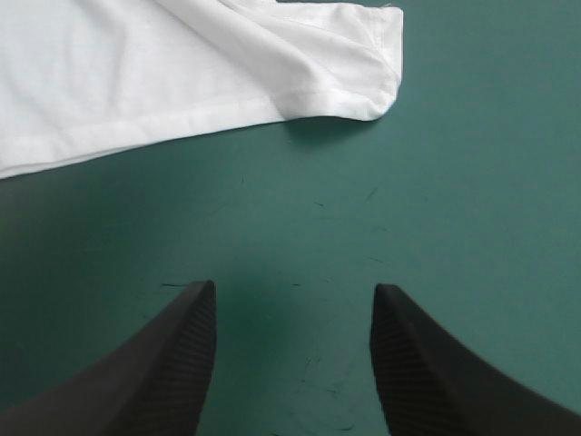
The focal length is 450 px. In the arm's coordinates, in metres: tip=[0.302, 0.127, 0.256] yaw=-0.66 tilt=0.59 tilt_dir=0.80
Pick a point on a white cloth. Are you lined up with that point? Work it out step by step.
White cloth: pixel (103, 76)
Going straight down, the gripper lands at: (268, 305)
Gap right in the image ≈ -0.117 m
Gap up in the image ≈ 0.149 m
Image right, in the arm's axes = (cos(yaw), sin(yaw)) = (cos(-0.66), sin(-0.66)) = (0.790, -0.613)
Image up, in the arm's axes = (-sin(yaw), cos(yaw)) = (0.613, 0.790)
Move = gap right × image right + gap up × image up = -0.117 × (0.790, -0.613) + 0.149 × (0.613, 0.790) = (-0.001, 0.189) m
Target = tip + move = (0.302, 0.127) + (-0.001, 0.189) = (0.301, 0.316) m
Distance to move = √((-0.001)² + 0.189²) = 0.189 m
Lined up (within 0.02 m)? 0.189 ≥ 0.02, so no
